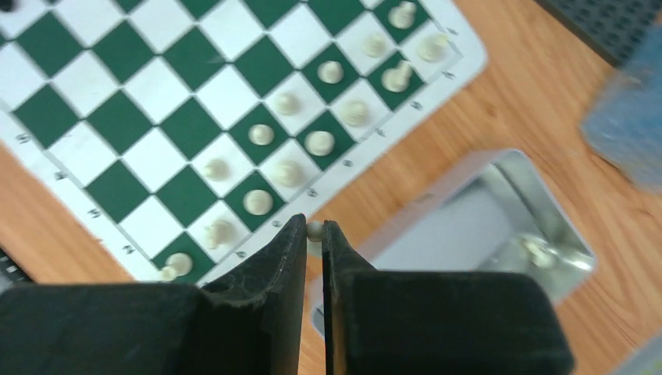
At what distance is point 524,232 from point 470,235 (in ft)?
0.16

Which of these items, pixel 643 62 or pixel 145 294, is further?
pixel 643 62

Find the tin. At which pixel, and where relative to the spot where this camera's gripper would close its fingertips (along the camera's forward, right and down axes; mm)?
(484, 226), offset (135, 139, 17)

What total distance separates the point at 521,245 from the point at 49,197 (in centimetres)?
38.3

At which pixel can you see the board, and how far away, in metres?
(156,101), 0.254 metres

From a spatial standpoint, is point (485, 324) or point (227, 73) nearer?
point (485, 324)

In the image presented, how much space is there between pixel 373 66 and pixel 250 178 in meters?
0.13

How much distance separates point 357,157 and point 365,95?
50 millimetres

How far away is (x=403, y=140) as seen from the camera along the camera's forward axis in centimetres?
27.5

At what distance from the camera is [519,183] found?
27.1 centimetres

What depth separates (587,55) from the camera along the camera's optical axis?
284 mm

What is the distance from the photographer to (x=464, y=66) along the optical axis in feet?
0.90

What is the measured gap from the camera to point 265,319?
0.07 m

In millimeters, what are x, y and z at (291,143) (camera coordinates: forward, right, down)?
(266, -29, -33)

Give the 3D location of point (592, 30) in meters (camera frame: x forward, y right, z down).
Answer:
(0.273, 0.218, -0.128)

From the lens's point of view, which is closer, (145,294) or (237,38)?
(145,294)

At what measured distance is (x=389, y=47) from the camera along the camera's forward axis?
0.27m

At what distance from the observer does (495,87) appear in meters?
0.28

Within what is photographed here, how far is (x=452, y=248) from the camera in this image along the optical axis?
283mm
